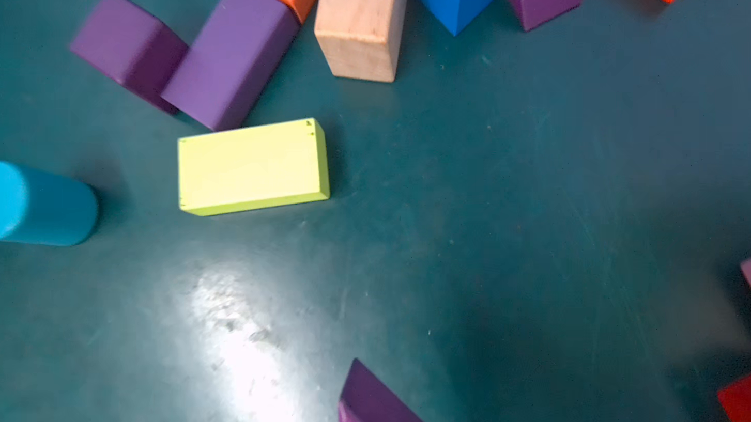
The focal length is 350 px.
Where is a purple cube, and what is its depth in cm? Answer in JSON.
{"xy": [123, 41], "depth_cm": 13.9}
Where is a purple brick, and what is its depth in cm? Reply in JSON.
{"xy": [251, 28], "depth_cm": 15.1}
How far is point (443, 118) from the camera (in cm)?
15.6
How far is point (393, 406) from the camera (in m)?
0.09
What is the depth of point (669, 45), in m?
0.15
